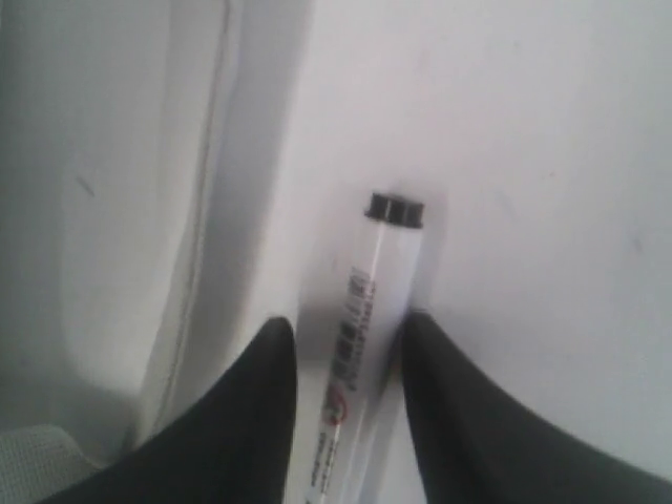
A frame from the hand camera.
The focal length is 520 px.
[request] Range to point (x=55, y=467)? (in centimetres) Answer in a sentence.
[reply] The distance between the lens and point (x=55, y=467) is 13.7 cm.
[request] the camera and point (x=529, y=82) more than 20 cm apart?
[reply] No
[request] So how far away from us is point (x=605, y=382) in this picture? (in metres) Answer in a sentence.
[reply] Measured from the camera, point (x=605, y=382) is 0.114 m away.
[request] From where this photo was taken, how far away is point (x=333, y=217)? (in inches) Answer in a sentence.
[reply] In camera coordinates, point (x=333, y=217) has a depth of 4.7 in.
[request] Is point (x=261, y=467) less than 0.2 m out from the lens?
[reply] Yes
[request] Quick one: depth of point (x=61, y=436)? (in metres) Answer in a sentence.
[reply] In this image, the depth of point (x=61, y=436) is roughly 0.141 m.
